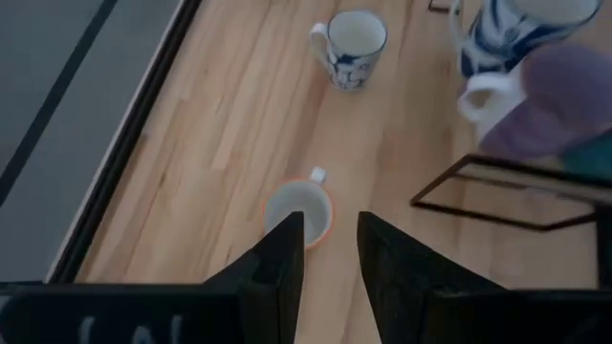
> vector from the fingertips to the handle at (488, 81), camera axes (x right, y down, z forward), in m?
0.149, -0.102, 0.163
